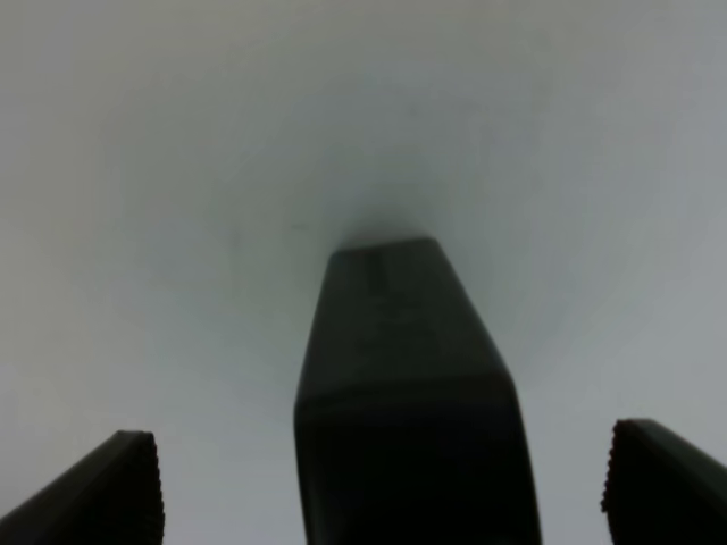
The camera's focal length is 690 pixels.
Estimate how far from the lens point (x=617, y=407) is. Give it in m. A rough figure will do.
Its depth is about 0.21 m.
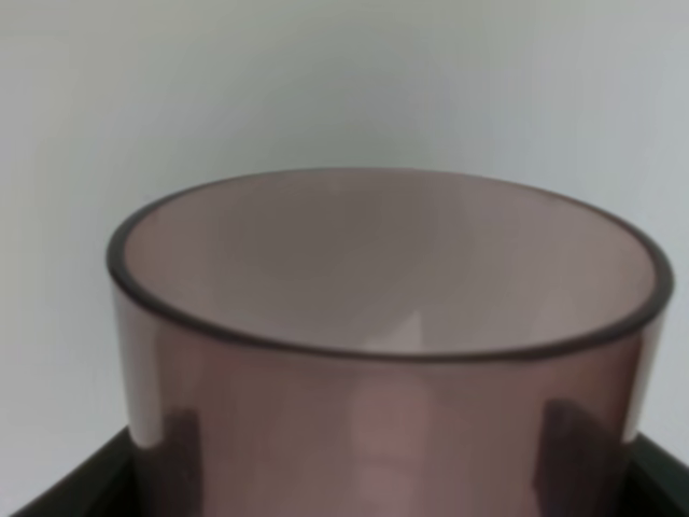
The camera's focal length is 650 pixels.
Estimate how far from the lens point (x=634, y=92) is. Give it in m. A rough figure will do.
Its depth is about 0.15 m.
